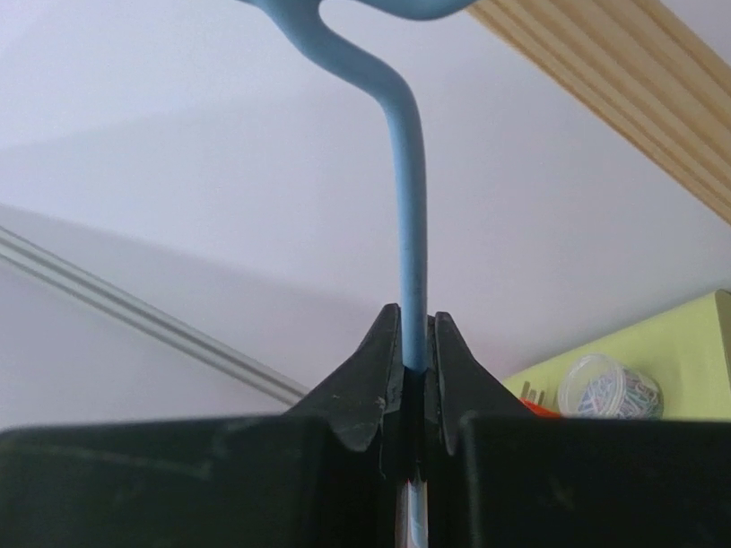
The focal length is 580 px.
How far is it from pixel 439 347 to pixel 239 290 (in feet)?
2.110

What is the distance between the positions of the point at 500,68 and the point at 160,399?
715 millimetres

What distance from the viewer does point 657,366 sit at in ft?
1.427

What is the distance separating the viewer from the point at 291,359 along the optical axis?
85.6cm

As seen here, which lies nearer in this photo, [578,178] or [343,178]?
[578,178]

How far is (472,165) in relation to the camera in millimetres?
424

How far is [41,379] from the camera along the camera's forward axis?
825 millimetres

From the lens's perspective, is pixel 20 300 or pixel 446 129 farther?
pixel 20 300

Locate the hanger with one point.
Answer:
[409, 207]

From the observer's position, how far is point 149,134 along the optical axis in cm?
54.1

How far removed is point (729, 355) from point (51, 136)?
63.9 centimetres

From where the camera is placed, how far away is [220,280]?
2.403ft

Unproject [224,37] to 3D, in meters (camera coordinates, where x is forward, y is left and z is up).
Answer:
(0.416, 0.099, 0.168)

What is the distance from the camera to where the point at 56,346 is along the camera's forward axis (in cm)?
84.1

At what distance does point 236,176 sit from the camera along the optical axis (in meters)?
0.545

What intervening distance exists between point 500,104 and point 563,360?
268 mm

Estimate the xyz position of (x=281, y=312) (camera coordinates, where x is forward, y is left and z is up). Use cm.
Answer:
(74.5, 10.4, -4.8)
